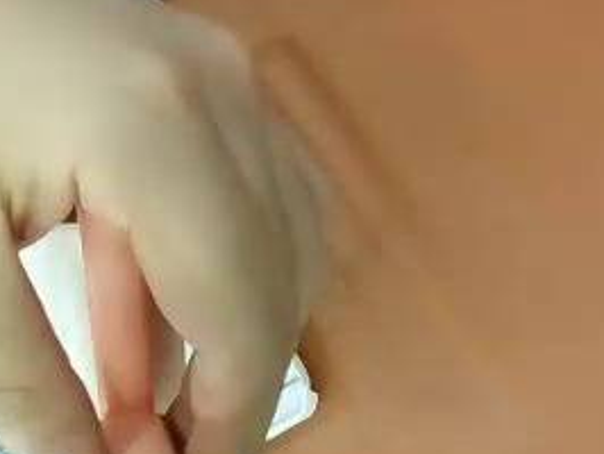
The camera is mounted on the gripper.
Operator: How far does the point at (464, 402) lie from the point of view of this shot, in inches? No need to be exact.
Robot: Approximately 21 in.
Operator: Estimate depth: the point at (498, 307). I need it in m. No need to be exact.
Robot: Roughly 0.49 m from the viewpoint.
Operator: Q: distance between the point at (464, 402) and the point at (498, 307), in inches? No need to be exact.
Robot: About 3 in, straight-line.
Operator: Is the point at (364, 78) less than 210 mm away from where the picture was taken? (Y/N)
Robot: N.
